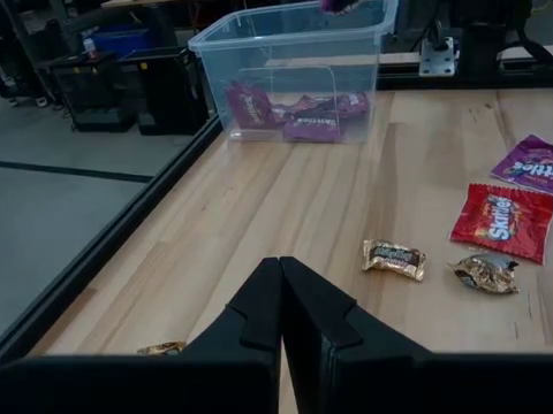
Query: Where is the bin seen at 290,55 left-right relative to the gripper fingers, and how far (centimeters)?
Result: 4.9 right
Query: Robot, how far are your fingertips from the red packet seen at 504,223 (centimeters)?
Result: 31.3
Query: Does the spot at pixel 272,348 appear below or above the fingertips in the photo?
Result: Below.
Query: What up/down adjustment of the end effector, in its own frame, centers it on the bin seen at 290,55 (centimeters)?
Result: 7.8 up
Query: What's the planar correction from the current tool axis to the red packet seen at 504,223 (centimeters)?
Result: 22.3 right and 6.8 down
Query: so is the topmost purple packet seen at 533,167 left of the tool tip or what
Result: No.
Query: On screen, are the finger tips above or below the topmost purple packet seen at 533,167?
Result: Below.
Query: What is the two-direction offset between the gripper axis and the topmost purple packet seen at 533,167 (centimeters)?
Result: 29.8 right and 3.5 down
